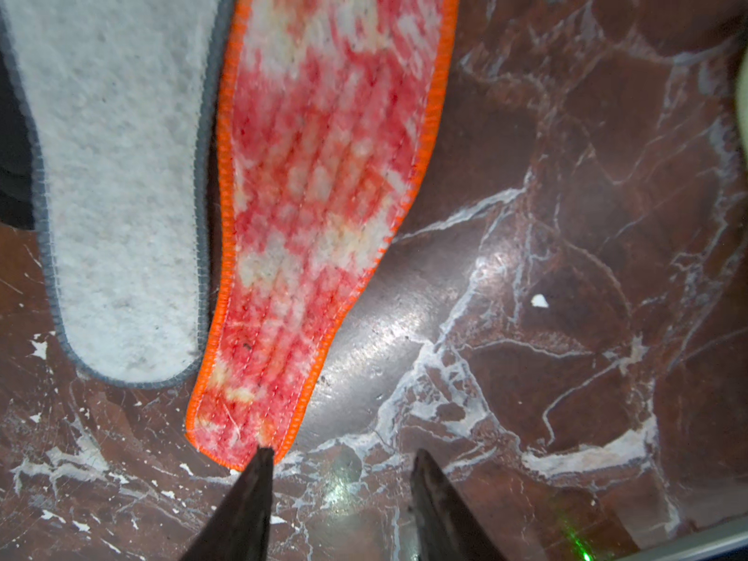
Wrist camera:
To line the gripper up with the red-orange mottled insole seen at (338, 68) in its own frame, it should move 0.1 cm left and 10.0 cm up.
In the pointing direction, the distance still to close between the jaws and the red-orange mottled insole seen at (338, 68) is 5.5 cm.
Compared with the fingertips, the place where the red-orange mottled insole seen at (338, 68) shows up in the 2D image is higher.
